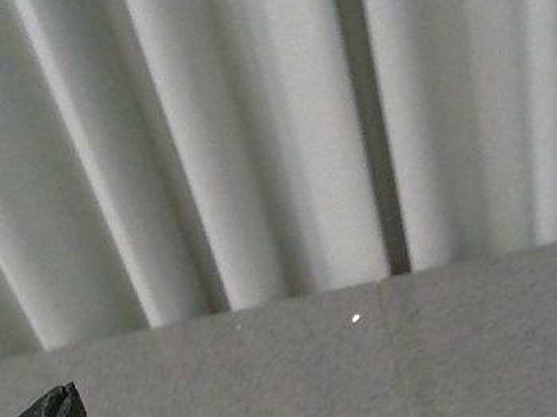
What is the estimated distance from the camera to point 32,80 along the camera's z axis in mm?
555

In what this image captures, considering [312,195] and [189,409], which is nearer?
[189,409]

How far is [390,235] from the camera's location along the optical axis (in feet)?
1.992

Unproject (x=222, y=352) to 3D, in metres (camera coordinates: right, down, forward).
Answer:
(-0.052, 0.133, 0.577)

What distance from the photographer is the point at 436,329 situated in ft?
1.738

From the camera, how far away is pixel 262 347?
1.861 feet

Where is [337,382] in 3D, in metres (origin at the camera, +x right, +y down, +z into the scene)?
(0.047, 0.139, 0.499)

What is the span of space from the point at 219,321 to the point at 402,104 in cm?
27.1

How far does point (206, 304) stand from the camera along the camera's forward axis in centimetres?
65.3

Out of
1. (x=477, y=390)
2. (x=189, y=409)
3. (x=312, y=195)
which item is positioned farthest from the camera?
(x=312, y=195)

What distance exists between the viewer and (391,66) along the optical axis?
0.524 m

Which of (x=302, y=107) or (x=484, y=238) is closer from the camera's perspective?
(x=302, y=107)

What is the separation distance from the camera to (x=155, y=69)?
0.529 metres

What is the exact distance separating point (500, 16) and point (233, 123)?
0.234 meters

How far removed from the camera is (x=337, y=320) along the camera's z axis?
57.8 centimetres

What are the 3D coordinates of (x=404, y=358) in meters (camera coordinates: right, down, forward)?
(0.101, 0.121, 0.505)

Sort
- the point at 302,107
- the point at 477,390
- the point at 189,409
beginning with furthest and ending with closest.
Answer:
the point at 302,107, the point at 189,409, the point at 477,390

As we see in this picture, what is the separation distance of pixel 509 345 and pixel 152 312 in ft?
1.086

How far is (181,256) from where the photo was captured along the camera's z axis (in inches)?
24.43

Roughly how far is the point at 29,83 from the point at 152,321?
0.248 meters

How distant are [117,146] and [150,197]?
5.9cm

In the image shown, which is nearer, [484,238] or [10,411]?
[10,411]

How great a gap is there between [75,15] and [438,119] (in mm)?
310
